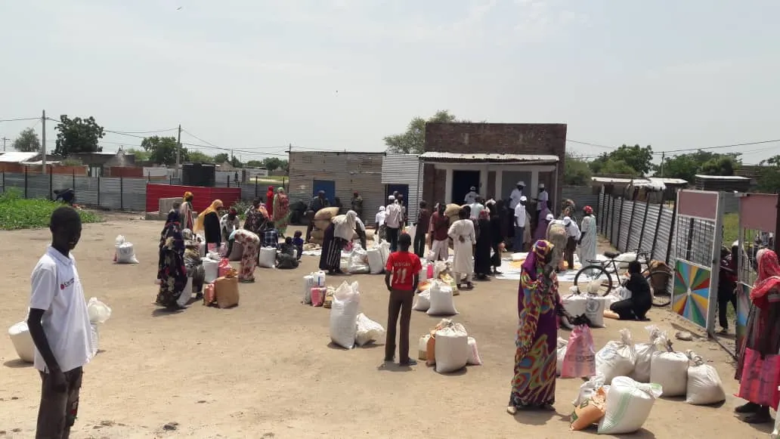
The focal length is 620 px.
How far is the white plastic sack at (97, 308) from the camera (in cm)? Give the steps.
Endpoints: (95, 297), (95, 323)
True size: about 30.1 cm
Size in the image = 323 - 297 = 26 px
Distance = focal length * true size / size in the image = 620 * 30.1 / 26 = 717.8 cm
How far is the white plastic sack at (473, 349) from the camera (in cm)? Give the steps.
Endpoints: (473, 337), (473, 365)
True size: about 32.8 cm
Size in the image = 365 - 337 = 28 px
Distance = focal length * true size / size in the image = 620 * 32.8 / 28 = 726.3 cm
